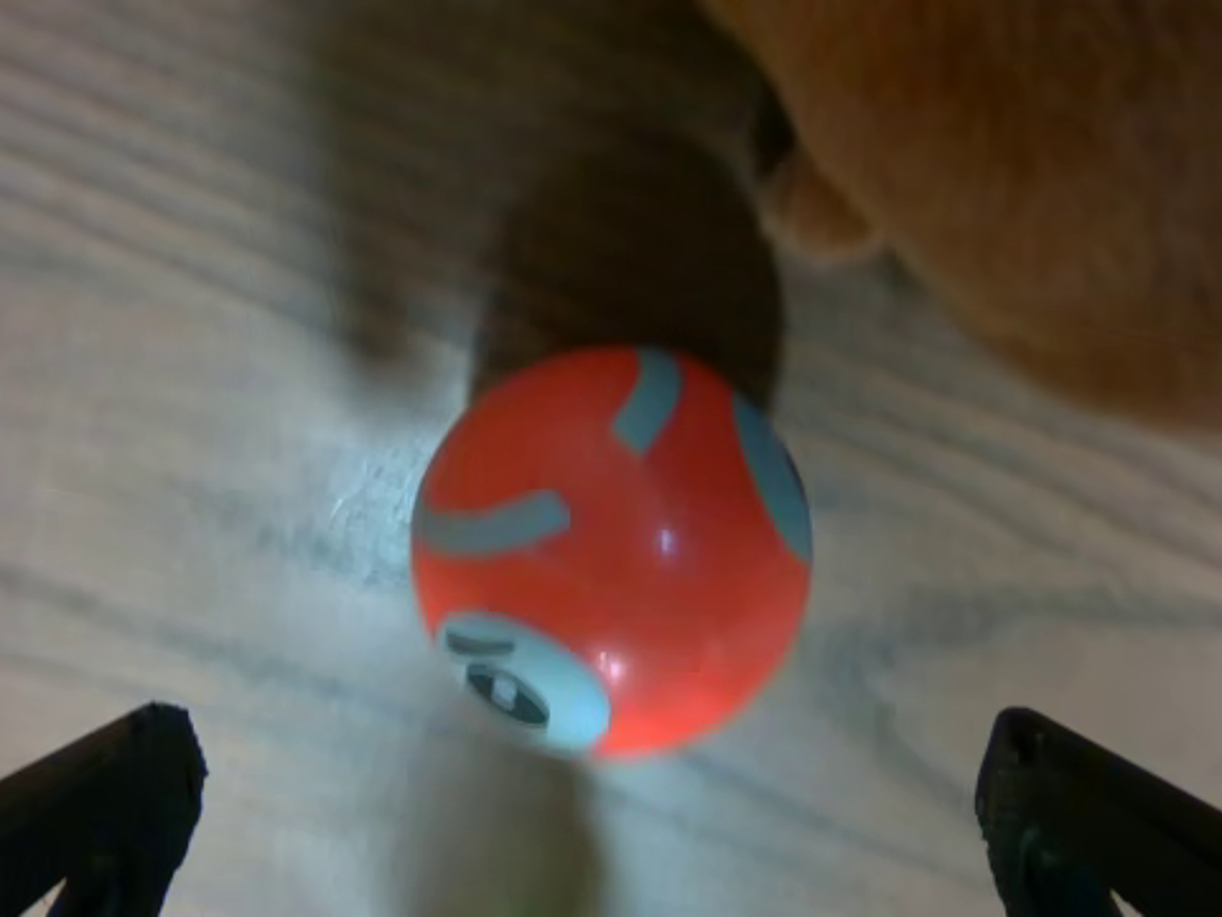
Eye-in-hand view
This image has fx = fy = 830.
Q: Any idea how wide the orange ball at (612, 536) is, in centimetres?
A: about 5cm
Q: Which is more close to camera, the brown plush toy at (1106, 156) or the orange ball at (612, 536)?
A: the brown plush toy
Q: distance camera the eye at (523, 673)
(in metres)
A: about 0.10m
